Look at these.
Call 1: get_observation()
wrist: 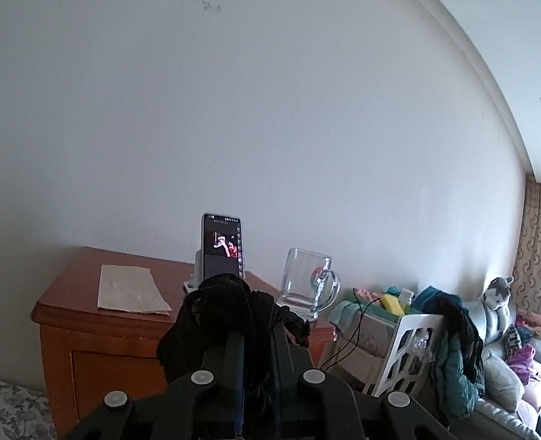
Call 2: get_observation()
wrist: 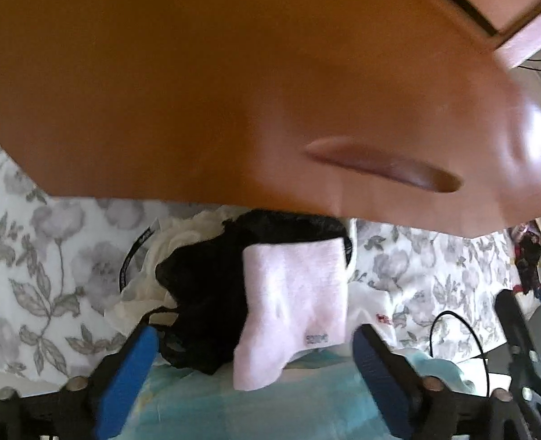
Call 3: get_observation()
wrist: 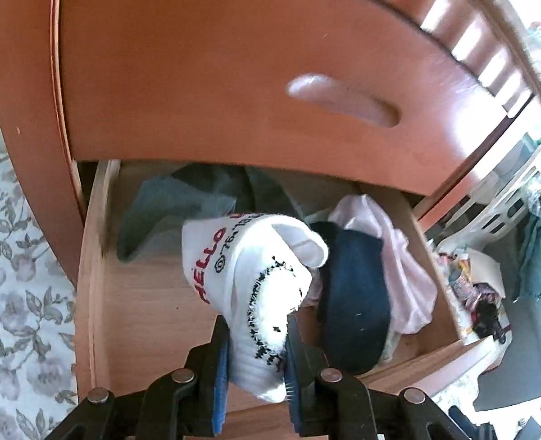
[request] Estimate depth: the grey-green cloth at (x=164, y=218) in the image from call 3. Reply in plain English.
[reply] It's roughly 9.2 inches from the lens.
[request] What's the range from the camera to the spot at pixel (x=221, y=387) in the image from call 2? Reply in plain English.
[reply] The camera is 5.8 inches from the spot at pixel (x=221, y=387) in the image from call 2.
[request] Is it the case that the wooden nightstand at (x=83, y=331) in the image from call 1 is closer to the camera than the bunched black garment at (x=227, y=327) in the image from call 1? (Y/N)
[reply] N
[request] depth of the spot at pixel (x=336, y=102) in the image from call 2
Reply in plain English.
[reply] About 3.3 inches from the camera.
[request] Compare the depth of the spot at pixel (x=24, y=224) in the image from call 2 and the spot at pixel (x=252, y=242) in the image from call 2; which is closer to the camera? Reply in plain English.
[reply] The spot at pixel (x=252, y=242) in the image from call 2 sits closer.
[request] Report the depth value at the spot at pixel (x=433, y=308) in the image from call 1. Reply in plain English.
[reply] Looks like 38.5 inches.
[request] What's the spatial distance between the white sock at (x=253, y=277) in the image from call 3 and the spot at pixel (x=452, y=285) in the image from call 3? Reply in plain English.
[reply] Somewhere around 31.3 inches.
